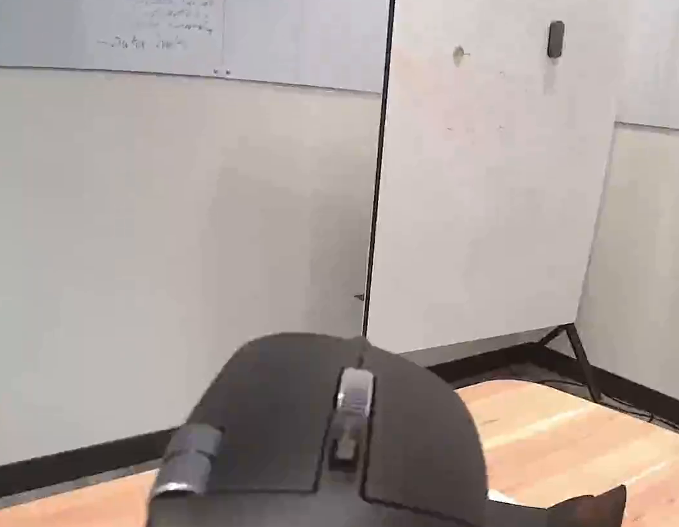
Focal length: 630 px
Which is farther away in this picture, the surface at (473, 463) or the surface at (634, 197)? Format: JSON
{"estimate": "surface at (634, 197)"}

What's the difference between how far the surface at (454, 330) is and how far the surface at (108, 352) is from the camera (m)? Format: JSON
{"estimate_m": 0.53}

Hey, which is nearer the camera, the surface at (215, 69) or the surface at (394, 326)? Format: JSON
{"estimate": "surface at (215, 69)"}

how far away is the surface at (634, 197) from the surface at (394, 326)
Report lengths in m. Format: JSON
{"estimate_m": 1.30}

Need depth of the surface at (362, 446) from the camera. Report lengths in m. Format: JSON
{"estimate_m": 0.10}

